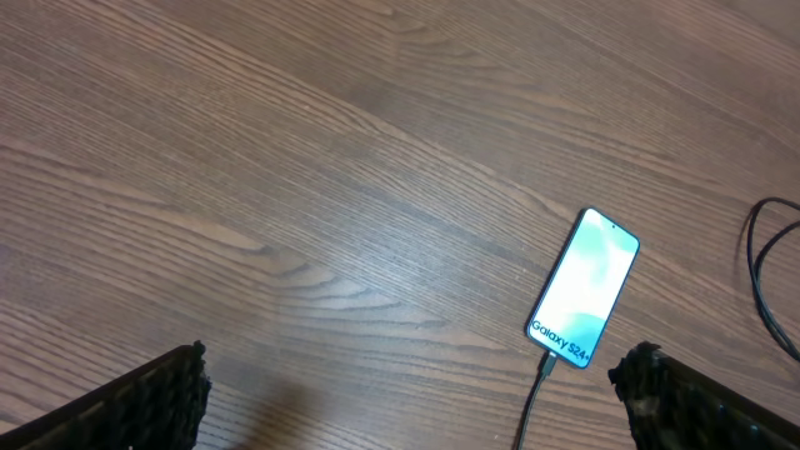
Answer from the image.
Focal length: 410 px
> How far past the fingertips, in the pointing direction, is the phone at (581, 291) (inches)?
Still 10.9 in.
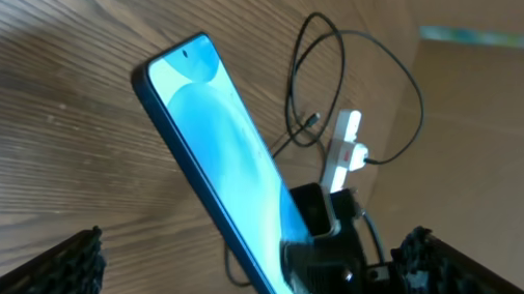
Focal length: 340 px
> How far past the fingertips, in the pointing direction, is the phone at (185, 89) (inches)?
Still 2.4 in.
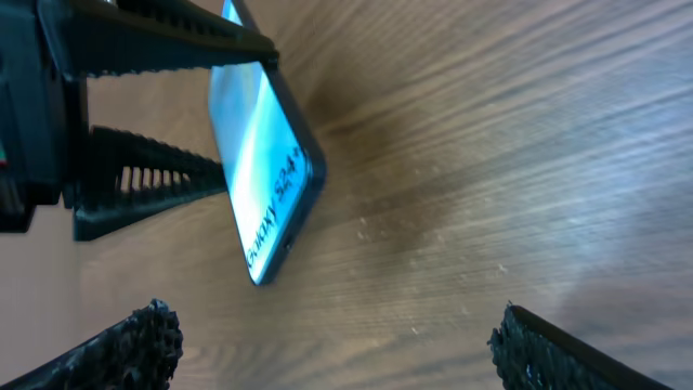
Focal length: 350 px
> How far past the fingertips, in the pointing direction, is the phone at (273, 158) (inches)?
Still 2.4 in.
